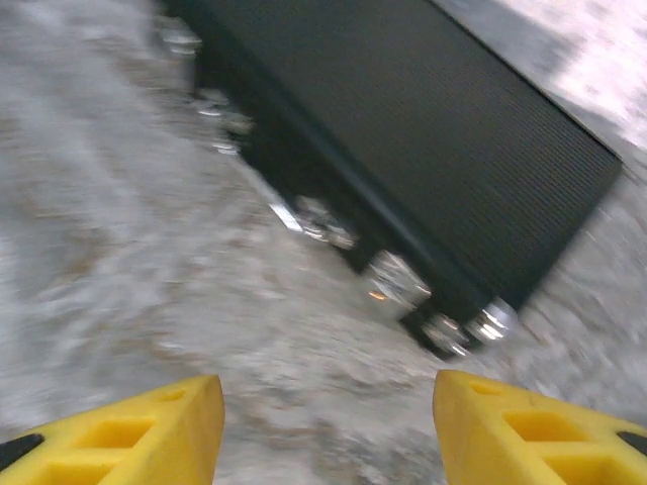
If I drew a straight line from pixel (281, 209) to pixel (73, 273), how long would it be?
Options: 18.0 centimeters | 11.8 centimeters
11.8 centimeters
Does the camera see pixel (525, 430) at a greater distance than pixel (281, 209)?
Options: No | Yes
No
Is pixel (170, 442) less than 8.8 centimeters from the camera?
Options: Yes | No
Yes
